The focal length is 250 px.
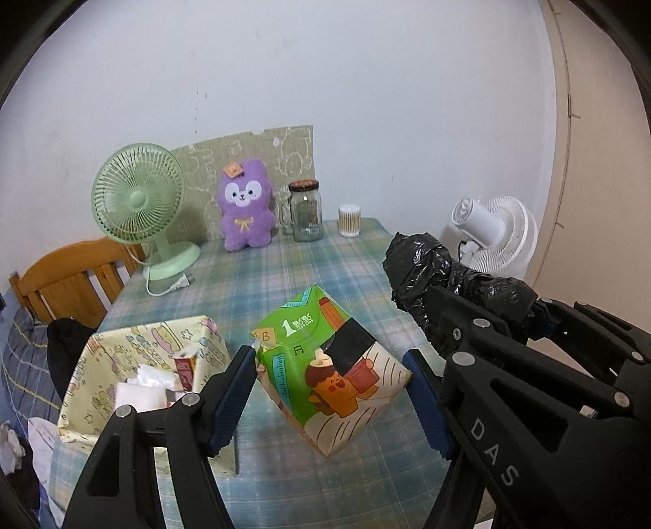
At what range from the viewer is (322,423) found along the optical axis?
0.092 metres

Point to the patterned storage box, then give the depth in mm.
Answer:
[122,358], 246 mm

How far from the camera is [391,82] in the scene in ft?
1.672

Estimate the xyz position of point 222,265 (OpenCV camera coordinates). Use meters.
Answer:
(-0.243, -0.045, 0.543)

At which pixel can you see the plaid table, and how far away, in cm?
(285,277), 48.7 cm

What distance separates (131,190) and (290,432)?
505 mm

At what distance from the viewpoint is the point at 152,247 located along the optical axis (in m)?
0.627

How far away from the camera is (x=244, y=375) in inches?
3.82

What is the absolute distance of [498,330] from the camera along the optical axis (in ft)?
0.264

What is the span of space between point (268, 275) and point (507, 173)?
96.1 cm

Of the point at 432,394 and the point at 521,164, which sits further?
the point at 521,164

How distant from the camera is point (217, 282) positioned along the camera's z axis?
484 mm

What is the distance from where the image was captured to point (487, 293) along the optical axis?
99mm

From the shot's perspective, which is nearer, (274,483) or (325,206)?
(274,483)

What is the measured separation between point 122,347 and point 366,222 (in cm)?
64.8

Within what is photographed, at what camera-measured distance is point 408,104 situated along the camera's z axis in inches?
21.83

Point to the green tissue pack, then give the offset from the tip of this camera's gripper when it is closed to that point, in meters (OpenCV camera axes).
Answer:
[330, 374], offset (0.001, 0.005, -0.026)

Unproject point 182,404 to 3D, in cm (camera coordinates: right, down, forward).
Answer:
(-5.0, 4.1, 6.8)

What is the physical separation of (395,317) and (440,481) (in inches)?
9.96

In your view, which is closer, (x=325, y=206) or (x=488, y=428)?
(x=488, y=428)
